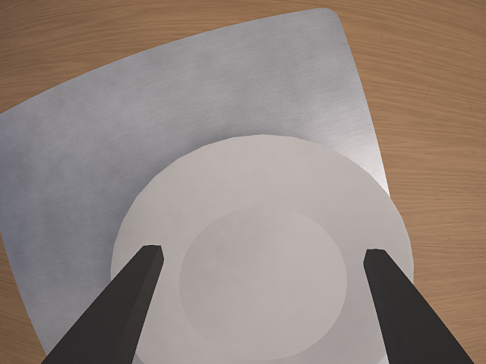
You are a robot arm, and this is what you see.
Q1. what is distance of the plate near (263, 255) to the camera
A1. Its depth is about 18 cm.

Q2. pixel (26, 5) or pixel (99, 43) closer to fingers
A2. Pixel (99, 43) is the nearer one.

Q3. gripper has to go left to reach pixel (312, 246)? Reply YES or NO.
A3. NO.

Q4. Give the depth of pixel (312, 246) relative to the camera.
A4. Around 18 cm.

